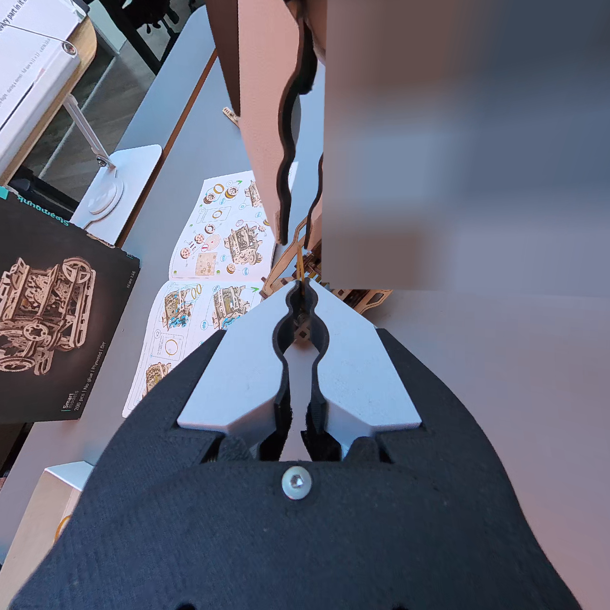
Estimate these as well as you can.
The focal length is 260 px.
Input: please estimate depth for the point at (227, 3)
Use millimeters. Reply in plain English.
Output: The point at (227, 3) sits 96 millimeters from the camera.
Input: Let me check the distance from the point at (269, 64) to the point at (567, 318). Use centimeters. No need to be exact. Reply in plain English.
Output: The straight-line distance between the point at (269, 64) and the point at (567, 318) is 21 centimeters.
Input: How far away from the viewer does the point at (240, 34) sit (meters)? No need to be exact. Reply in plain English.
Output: Measured from the camera, the point at (240, 34) is 0.10 meters away.
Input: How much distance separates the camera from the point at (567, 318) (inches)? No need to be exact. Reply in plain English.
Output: In camera coordinates, the point at (567, 318) has a depth of 6 inches.
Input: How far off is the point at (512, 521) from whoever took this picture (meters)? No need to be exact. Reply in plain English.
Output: Along the camera's viewing axis, the point at (512, 521) is 0.05 meters out.
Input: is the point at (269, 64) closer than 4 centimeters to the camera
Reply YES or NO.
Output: NO
